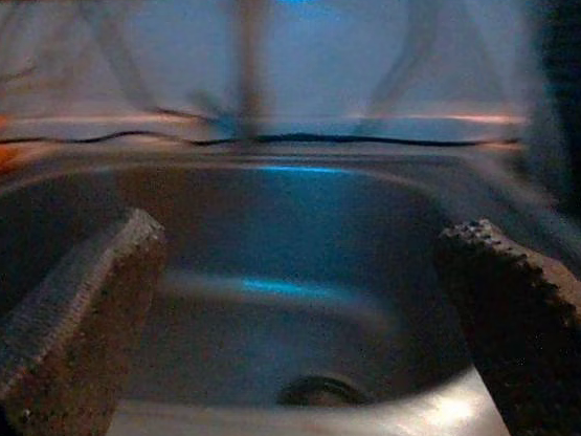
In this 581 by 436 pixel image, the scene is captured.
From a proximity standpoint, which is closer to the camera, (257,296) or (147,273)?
(147,273)

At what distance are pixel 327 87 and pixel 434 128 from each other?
123mm

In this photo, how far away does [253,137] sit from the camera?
500 millimetres

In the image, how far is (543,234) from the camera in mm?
327

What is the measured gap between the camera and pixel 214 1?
0.440 metres

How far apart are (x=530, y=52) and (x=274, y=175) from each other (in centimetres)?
26.7

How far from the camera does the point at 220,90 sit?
0.487 m

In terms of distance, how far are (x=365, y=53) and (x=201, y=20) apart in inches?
7.27

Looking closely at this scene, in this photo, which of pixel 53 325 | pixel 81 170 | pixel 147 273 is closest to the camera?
pixel 53 325

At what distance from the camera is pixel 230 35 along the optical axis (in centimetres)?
45.2

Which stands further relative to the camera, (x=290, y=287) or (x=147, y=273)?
(x=290, y=287)

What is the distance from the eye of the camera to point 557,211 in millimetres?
359

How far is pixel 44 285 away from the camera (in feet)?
0.222

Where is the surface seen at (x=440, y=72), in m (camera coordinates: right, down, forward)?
(0.151, -0.147, 0.425)

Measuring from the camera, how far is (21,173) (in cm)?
42.1

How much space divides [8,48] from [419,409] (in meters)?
0.645

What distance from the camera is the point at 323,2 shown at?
41.4 centimetres

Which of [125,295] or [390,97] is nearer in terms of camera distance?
[125,295]

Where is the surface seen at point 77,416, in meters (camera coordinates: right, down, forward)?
(-0.033, 0.030, 0.064)

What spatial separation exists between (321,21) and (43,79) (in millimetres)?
384

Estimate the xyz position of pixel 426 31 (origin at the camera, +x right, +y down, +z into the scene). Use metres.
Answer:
(0.133, -0.182, 0.409)

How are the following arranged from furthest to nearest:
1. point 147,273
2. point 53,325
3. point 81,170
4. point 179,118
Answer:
point 179,118
point 81,170
point 147,273
point 53,325

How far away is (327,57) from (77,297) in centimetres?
42.0
